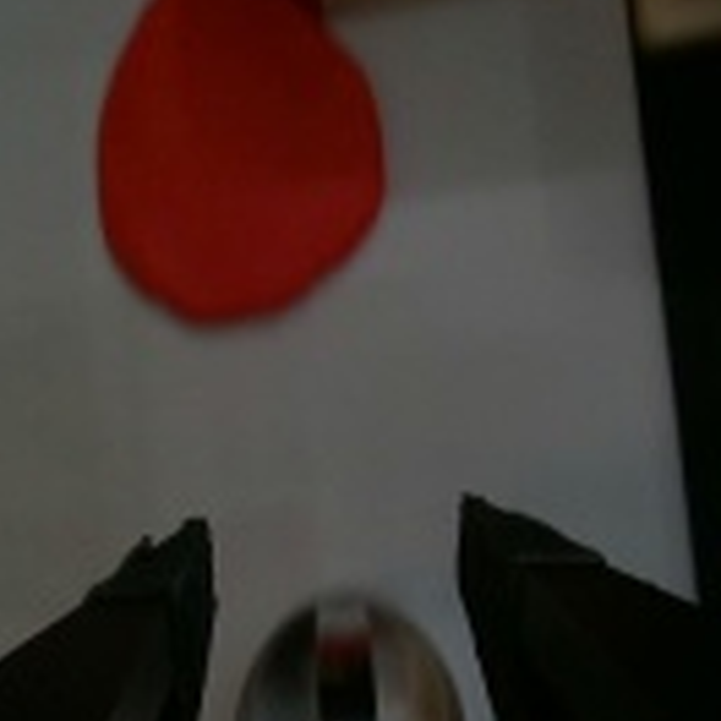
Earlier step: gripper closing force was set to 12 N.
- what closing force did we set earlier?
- 12 N
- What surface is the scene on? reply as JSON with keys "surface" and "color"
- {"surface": "flat, plain surface", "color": "white or light grey"}
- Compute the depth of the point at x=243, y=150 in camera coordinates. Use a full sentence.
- Judging by eye, the point at x=243, y=150 is 236 mm from the camera.
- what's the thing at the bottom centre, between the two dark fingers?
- It's a shiny, rounded metallic object with reflections on it, only partly in view.
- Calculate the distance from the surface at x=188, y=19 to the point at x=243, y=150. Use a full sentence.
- The Euclidean distance from the surface at x=188, y=19 to the point at x=243, y=150 measures 33 mm.
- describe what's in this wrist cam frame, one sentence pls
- A dim, blurry view of a flat, rounded red object on a pale surface, with two dark gripper fingers and a shiny, rounded metallic object at the bottom.
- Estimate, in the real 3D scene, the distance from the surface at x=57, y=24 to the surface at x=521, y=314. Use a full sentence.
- In the real scene, the surface at x=57, y=24 and the surface at x=521, y=314 are separated by 143 mm, point to point.
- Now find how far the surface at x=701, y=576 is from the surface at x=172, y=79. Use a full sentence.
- A string stretched from the surface at x=172, y=79 to the surface at x=701, y=576 would measure 174 mm.
